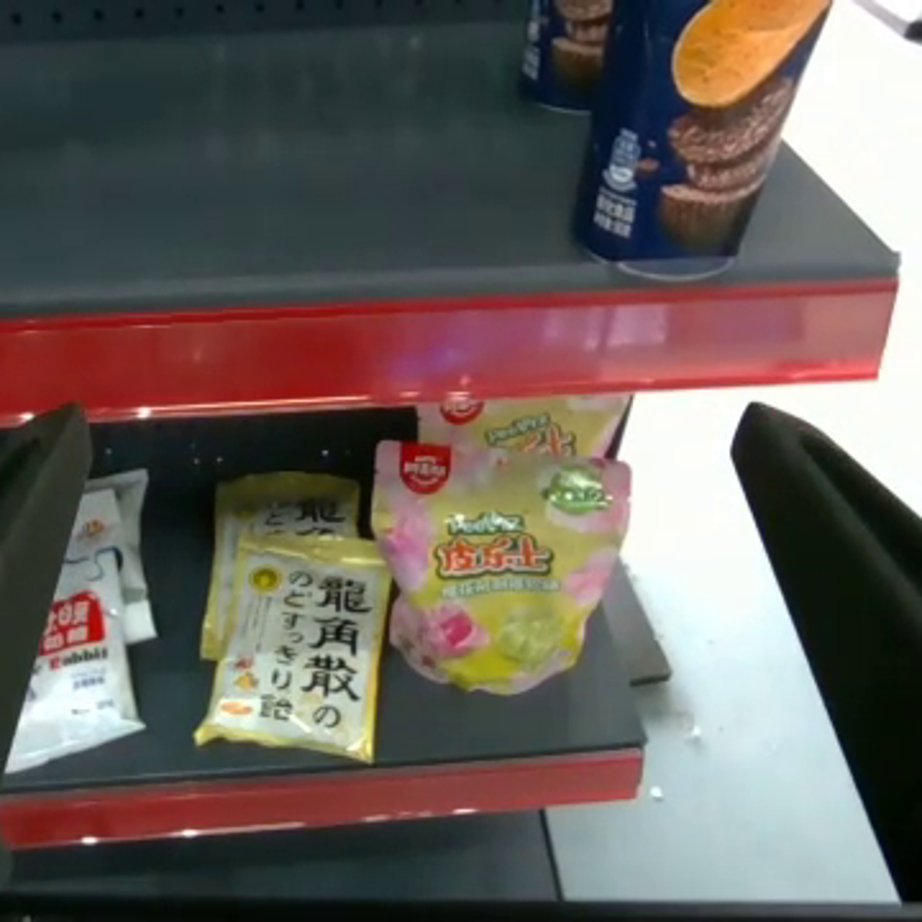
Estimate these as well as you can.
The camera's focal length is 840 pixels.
the yellow-white packet near [298, 674] width, estimated - 12.3 centimeters
the yellow-white packet near [298, 674] distance to camera - 66.7 centimeters
